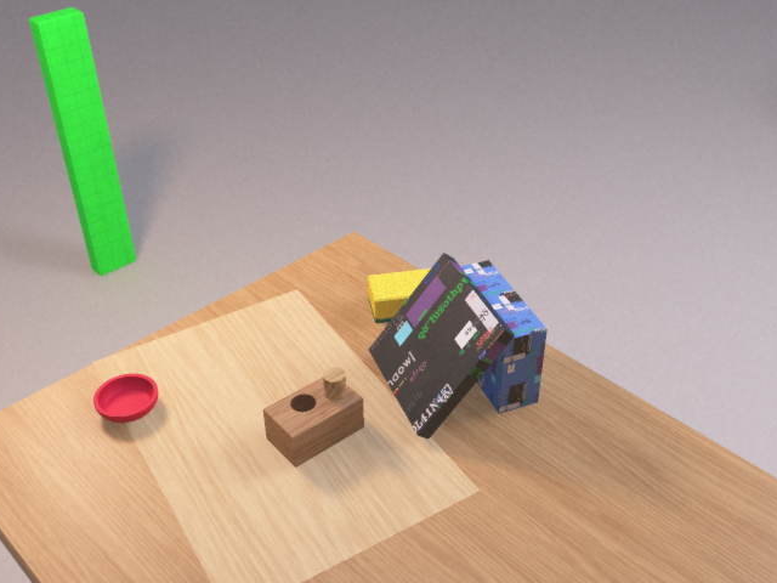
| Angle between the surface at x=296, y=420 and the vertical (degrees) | 90 deg |
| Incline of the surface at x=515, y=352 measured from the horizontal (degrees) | 90 deg |
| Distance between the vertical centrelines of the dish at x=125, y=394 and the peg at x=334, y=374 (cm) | 23.5 centimeters |
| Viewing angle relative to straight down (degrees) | 53 deg |
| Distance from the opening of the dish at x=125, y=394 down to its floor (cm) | 1.5 centimeters |
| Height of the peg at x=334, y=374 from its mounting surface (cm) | 2.6 centimeters |
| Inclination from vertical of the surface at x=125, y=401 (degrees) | 90 deg |
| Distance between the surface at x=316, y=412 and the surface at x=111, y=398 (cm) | 24.8 centimeters |
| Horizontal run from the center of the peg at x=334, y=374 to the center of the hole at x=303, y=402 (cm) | 3.6 centimeters |
